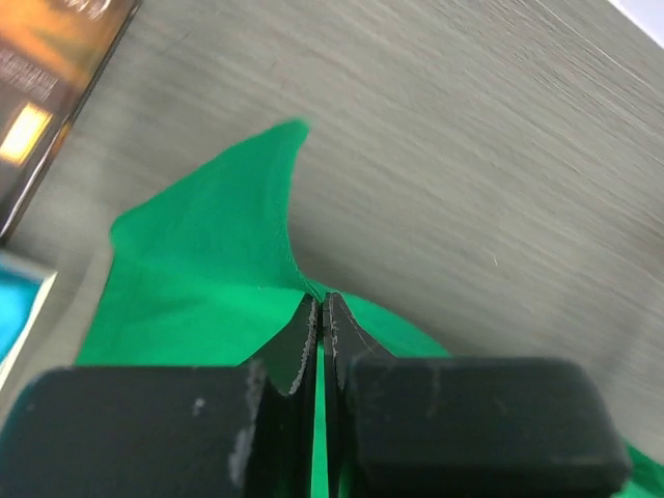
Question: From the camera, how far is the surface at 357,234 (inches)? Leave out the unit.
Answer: 13.5

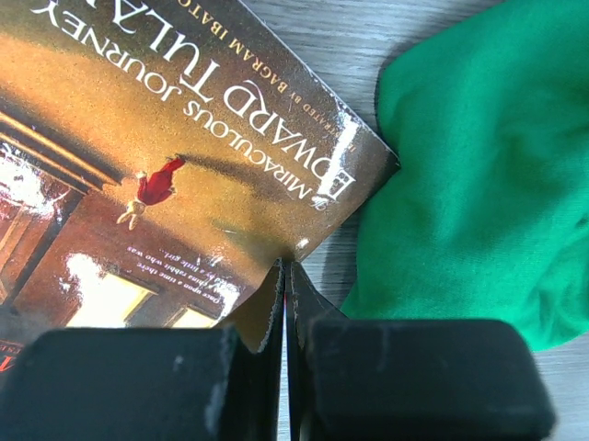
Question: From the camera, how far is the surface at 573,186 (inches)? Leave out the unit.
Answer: 3.7

